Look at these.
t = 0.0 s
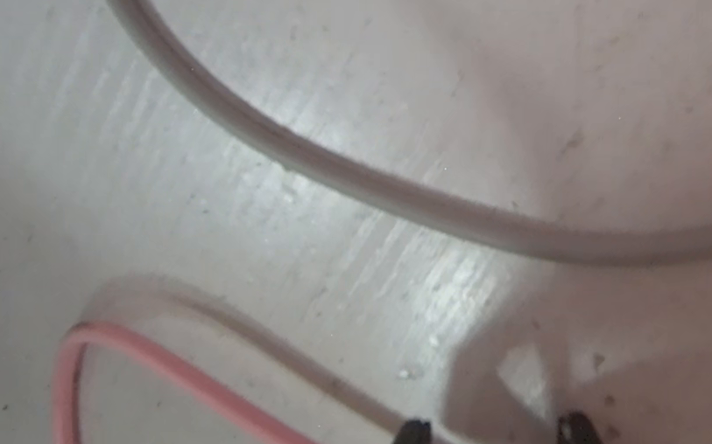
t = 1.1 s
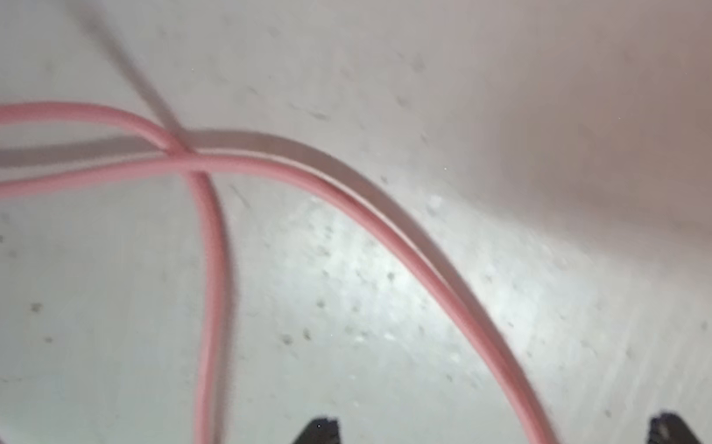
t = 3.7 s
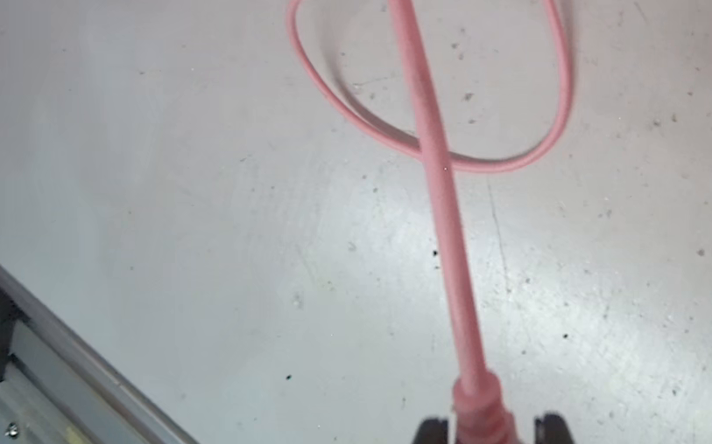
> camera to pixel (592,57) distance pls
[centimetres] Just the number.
19.9
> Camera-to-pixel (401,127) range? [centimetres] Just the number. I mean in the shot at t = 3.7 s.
25.4
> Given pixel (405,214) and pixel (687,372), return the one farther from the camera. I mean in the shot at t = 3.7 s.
pixel (405,214)
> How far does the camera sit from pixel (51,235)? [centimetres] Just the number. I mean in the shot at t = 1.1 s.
18.6
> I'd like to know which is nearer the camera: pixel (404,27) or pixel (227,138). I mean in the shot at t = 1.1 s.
pixel (404,27)
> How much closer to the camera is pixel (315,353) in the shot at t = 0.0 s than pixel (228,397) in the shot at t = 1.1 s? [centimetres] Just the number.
6.2
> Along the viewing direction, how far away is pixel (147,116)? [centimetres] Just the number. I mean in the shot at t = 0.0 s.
12.4
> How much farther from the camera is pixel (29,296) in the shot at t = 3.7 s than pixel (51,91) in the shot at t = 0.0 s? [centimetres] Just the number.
30.5
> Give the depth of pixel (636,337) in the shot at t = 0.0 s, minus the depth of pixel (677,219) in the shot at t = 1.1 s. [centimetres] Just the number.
-3.1
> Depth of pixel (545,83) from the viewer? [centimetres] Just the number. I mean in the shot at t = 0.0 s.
8.2
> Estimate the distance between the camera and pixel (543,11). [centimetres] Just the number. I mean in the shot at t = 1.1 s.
11.3
